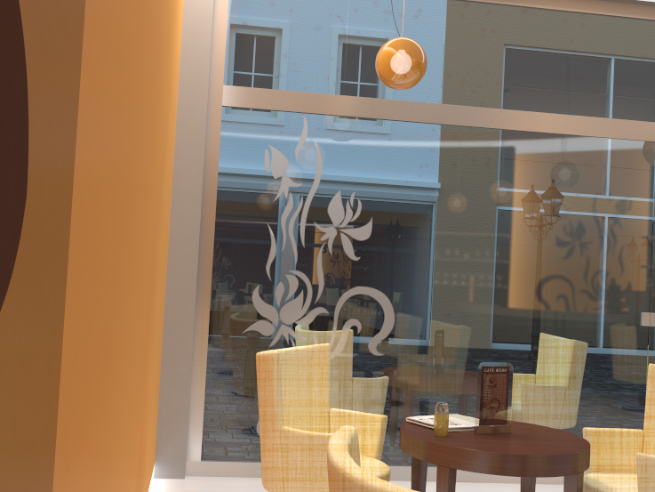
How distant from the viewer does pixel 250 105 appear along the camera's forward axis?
17.6ft

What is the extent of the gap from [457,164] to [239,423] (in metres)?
2.35

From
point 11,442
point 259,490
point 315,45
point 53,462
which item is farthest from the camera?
point 315,45

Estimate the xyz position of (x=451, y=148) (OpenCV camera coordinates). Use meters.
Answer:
(0.87, -0.69, 5.61)

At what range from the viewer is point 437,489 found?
11.3ft

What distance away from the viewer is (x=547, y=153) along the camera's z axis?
573 centimetres

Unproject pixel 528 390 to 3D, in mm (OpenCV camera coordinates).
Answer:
(1425, 1023, 5648)

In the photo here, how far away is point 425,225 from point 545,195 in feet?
3.01

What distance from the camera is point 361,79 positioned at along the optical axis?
5.52 m

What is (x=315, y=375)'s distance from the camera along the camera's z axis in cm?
420

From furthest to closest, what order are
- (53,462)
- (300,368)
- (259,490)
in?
(259,490) > (300,368) > (53,462)

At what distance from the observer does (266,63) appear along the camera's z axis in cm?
541

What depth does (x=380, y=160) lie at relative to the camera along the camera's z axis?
5.53 metres

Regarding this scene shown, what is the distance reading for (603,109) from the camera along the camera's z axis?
19.1 feet

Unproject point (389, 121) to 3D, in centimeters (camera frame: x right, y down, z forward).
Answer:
(44, -87, 555)

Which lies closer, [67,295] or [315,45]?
[67,295]

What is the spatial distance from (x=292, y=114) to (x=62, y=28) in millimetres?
4421

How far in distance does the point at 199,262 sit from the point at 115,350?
10.7 feet

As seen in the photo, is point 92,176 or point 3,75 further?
point 92,176

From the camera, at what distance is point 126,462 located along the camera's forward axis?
8.79ft

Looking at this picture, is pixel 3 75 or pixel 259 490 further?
pixel 259 490

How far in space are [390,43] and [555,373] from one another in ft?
8.84

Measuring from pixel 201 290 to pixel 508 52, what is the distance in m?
2.76
